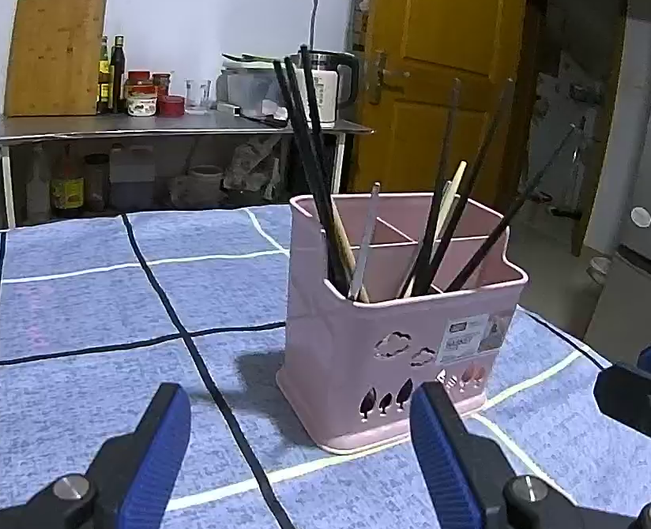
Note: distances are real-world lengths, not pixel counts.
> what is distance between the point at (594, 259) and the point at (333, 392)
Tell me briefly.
I get 2997 millimetres.
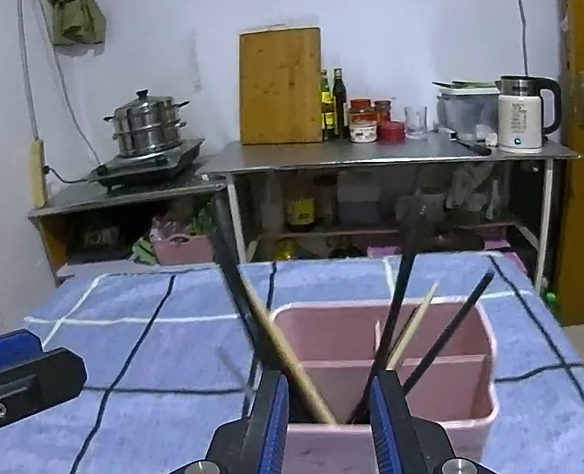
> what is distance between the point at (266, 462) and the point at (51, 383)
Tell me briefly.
I get 95 millimetres.
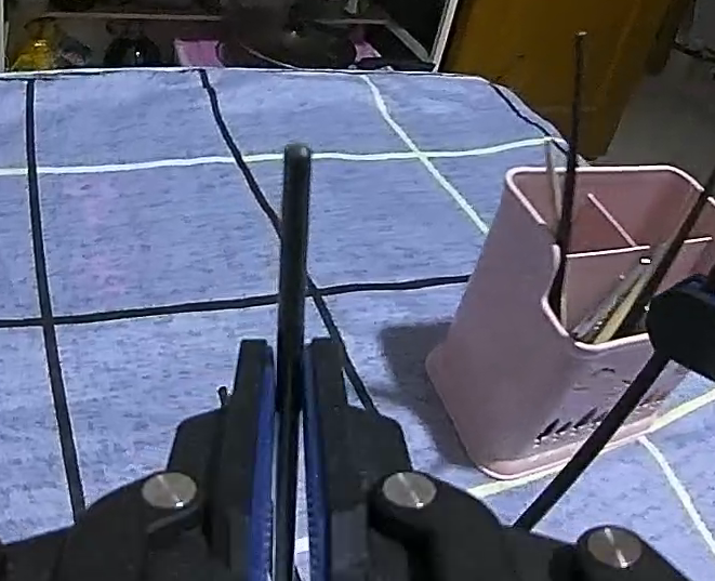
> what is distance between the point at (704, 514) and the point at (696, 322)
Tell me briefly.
I get 285 millimetres.
